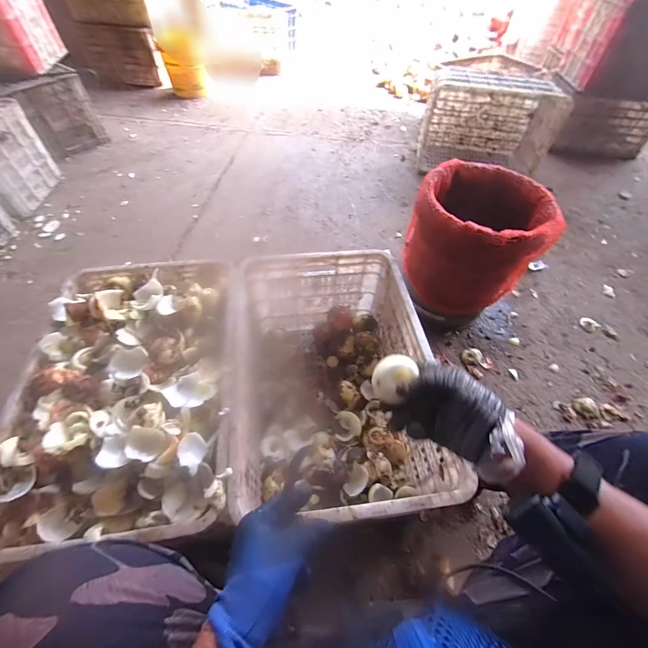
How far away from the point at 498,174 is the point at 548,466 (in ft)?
2.473

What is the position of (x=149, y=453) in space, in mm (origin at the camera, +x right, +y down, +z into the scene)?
(-256, 190, 464)

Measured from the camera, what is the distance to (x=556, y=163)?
1.394m

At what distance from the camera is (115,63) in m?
2.046

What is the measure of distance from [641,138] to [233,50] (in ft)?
7.682

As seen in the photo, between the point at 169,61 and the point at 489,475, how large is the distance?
8.764 feet

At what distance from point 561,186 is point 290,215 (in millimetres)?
1214

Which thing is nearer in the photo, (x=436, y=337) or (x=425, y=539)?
(x=425, y=539)

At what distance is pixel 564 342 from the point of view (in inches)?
37.15

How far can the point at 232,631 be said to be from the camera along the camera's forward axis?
0.257 m

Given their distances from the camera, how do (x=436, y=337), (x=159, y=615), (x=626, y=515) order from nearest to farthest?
1. (x=626, y=515)
2. (x=159, y=615)
3. (x=436, y=337)

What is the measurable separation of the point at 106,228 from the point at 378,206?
1093 millimetres

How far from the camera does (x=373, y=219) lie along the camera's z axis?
128.3cm

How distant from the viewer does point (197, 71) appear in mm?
2023

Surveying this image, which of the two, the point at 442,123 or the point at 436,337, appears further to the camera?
the point at 442,123

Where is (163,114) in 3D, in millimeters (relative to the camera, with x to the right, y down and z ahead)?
(-946, -1233, 1861)

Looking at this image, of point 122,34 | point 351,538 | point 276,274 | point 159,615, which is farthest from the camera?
point 122,34

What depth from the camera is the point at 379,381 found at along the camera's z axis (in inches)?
14.44

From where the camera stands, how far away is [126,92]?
2.078m

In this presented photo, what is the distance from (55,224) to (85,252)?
0.742ft

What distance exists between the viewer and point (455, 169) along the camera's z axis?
32.03 inches

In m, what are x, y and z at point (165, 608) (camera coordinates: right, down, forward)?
(-0.153, 0.275, 0.305)

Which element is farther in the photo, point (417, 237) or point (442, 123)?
point (442, 123)
